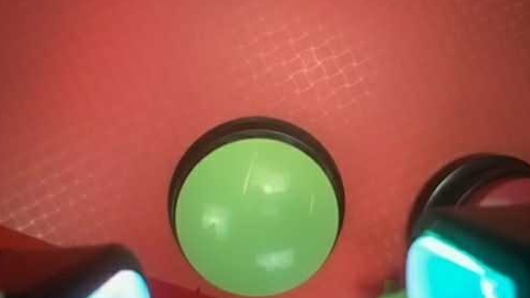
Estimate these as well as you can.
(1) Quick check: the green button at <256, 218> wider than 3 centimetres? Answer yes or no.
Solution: Yes.
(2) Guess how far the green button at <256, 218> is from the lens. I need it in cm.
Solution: 15.0 centimetres.
